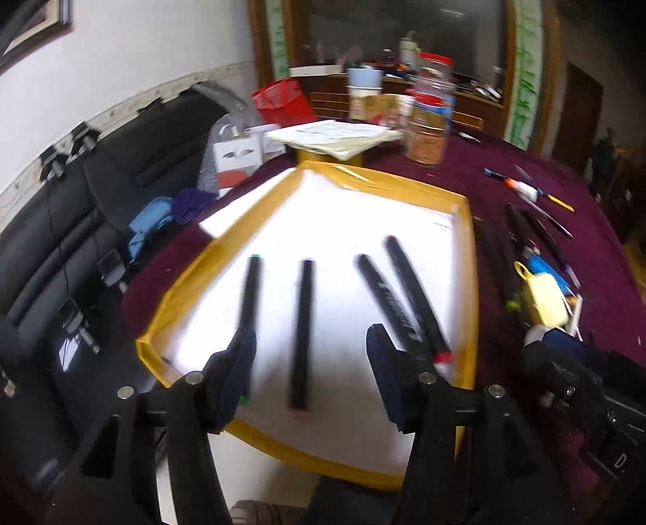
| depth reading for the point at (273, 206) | 28.7 centimeters |
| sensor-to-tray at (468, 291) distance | 17.9 centimeters |
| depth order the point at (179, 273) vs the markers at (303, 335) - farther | The point at (179, 273) |
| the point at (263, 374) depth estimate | 16.9 centimeters |
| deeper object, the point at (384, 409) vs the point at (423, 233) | The point at (423, 233) |
